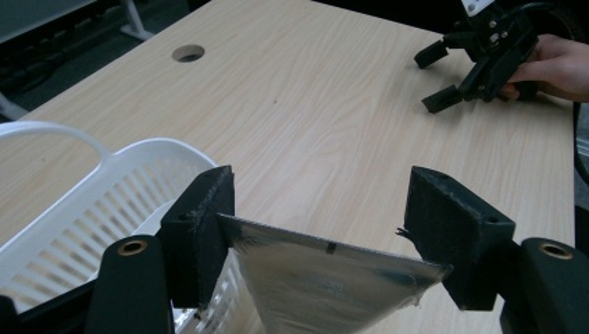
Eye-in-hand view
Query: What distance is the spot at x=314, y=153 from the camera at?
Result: Maybe 34cm.
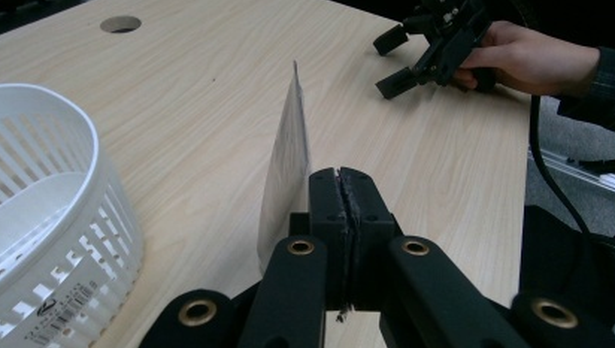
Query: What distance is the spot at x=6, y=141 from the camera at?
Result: Maybe 20cm.
